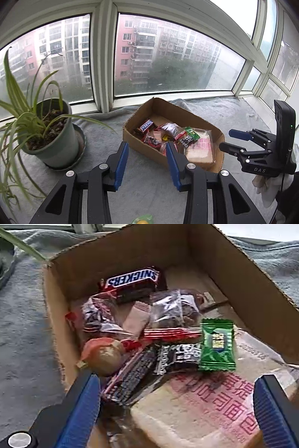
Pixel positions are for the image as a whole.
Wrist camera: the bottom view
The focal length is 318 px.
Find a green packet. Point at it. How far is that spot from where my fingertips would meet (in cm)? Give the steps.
Where the fingertips would meet: at (176, 386), depth: about 12.9 cm
Green packet: at (218, 345), depth: about 22.6 cm
Ahead = object depth - fingertip depth = 22.6 - 12.9 = 9.7 cm
Right of the fingertips: about 3.1 cm
Down from the fingertips: about -0.3 cm
Total distance = sqrt(ahead^2 + right^2 + down^2) = sqrt(9.7^2 + 3.1^2 + (-0.3)^2) = 10.2 cm
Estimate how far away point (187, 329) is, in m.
0.250
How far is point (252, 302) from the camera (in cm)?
28.0
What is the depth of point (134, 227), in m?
0.322
